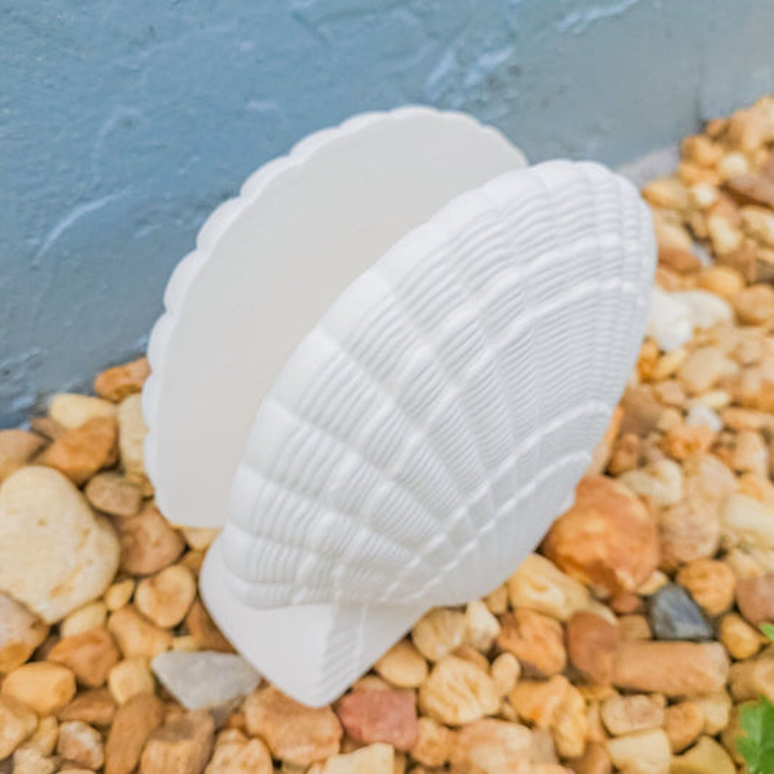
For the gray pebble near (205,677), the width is 1.6cm.
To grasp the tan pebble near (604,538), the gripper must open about 3.1cm.
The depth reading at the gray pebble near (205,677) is 30.1cm.
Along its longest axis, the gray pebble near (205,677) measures 2.9cm.
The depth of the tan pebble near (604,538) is 33.0cm.
